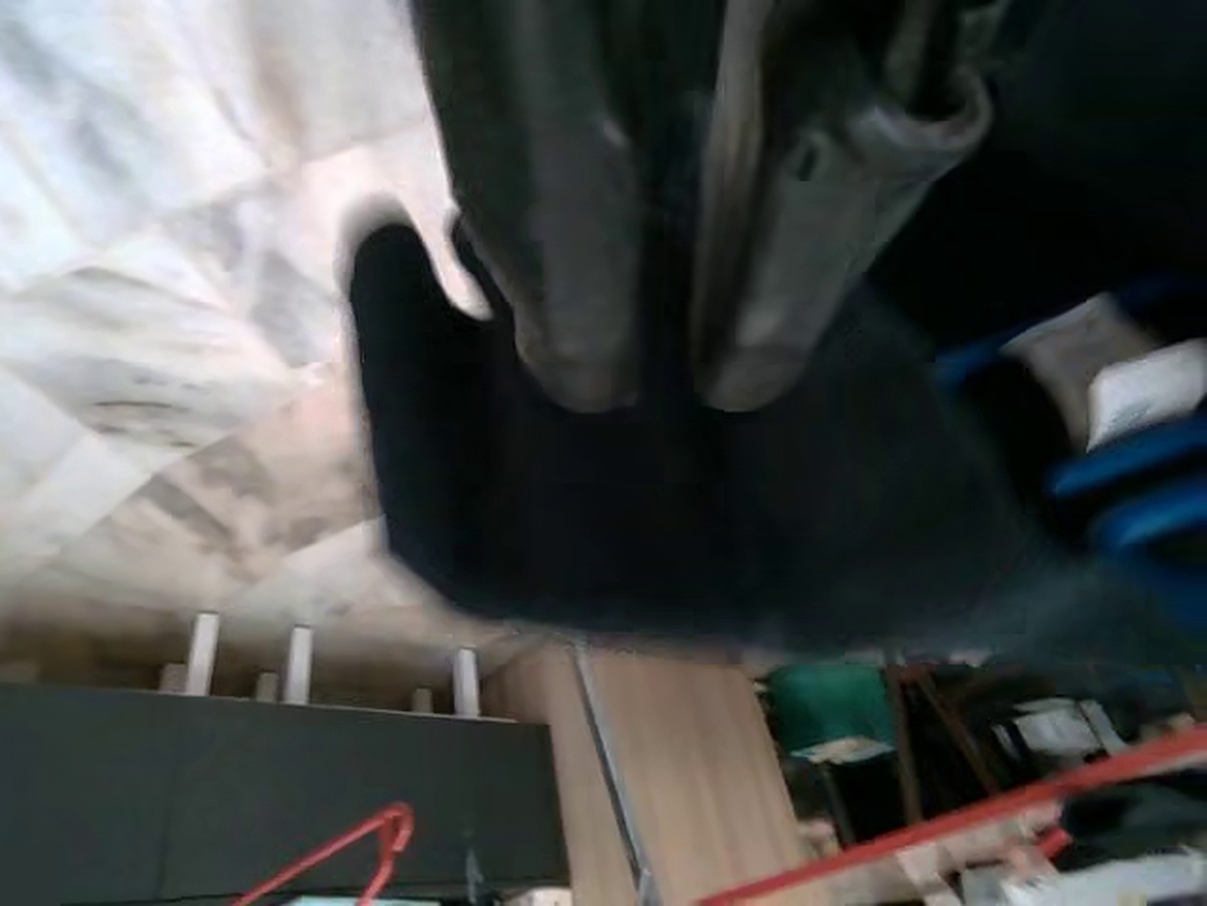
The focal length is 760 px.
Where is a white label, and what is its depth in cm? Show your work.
Pixel: (1155, 387)
Edge pixels: (1136, 359), (1156, 421)
Span in pixels = √((1156 - 1136)² + (421 - 359)²) = 65 px
Actual span ≈ 1.3 cm
Distance = focal length · actual span / span in pixels = 760 · 1.3 / 65 = 15.2 cm
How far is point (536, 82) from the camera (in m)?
0.07
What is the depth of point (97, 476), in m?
1.10
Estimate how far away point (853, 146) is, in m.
0.07
